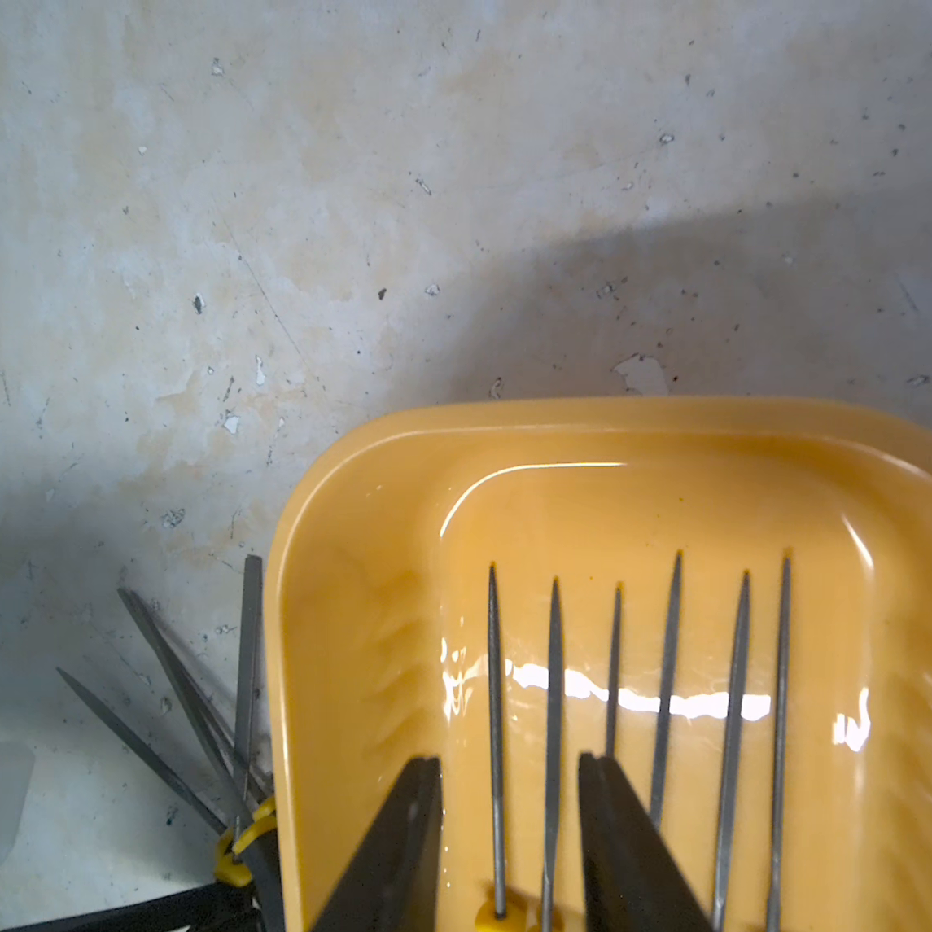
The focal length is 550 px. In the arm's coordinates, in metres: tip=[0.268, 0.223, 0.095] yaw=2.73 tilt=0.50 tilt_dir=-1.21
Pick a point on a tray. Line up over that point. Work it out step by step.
Tray: at (341, 676)
Where the gripper would land: (592, 617)
Offset right in the image ≈ -0.062 m
Offset up in the image ≈ -0.010 m
Image right, in the arm's axes = (cos(yaw), sin(yaw)) = (cos(2.73), sin(2.73)) = (-0.916, 0.400)
Image up, in the arm's axes = (-sin(yaw), cos(yaw)) = (-0.400, -0.916)
Move = offset right × image right + offset up × image up = -0.062 × (-0.916, 0.400) + (-0.010) × (-0.400, -0.916) = (0.061, -0.016) m
New position = tip + move = (0.268, 0.223) + (0.061, -0.016) = (0.329, 0.207) m
Distance to move = √(0.061² + (-0.016)²) = 0.063 m
Lined up before moving (within 0.02 m)? 0.063 ≥ 0.02, so no
